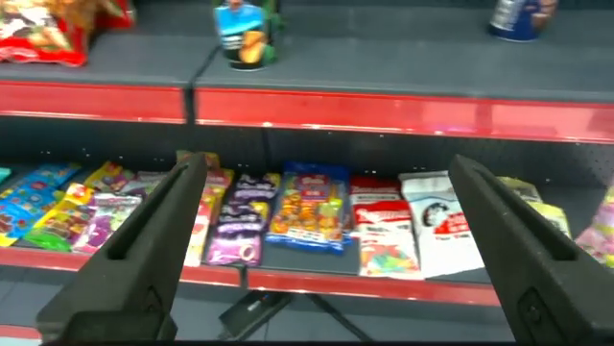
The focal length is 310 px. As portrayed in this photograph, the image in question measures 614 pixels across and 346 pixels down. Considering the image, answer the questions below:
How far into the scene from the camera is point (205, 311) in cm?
94.1

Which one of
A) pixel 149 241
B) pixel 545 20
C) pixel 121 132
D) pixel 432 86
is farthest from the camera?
pixel 121 132

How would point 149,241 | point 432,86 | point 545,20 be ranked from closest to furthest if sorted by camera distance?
point 149,241 → point 432,86 → point 545,20

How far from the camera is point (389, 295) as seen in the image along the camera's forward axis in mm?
650

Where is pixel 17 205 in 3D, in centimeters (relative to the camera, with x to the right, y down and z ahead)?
(-72.9, 6.8, 78.5)

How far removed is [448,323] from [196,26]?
100.8cm

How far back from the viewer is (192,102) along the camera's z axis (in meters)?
0.36

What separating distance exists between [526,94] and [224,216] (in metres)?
0.60

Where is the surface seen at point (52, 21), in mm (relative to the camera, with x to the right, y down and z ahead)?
(-316, -193, 387)

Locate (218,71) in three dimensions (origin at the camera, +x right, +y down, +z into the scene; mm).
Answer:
(-106, -125, 372)

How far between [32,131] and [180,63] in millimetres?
743

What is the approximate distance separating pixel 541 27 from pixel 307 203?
0.50 m

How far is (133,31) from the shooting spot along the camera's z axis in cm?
47.9

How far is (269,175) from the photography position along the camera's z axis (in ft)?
2.60

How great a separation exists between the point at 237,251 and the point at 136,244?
1.949 feet

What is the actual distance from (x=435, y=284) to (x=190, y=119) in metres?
0.55

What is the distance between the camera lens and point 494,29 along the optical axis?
17.66 inches

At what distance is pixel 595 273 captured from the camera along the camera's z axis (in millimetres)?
74

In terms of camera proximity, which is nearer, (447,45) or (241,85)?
(241,85)

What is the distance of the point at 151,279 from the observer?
0.08 metres

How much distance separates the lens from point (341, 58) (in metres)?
0.40

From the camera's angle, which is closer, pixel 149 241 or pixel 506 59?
pixel 149 241

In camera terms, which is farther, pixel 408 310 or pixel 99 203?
pixel 408 310
